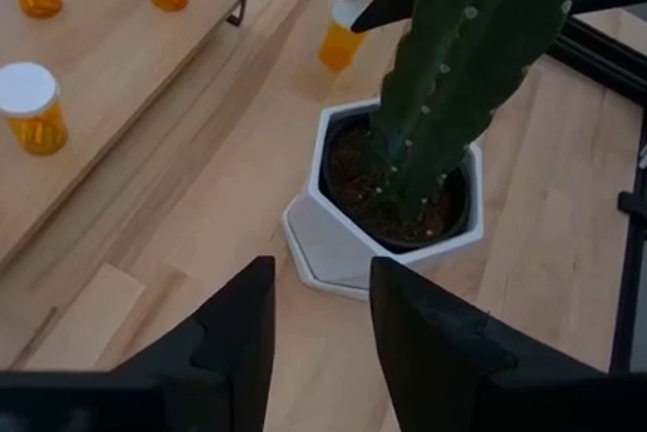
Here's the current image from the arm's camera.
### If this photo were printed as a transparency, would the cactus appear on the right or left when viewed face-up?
right

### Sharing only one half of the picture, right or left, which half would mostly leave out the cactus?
left

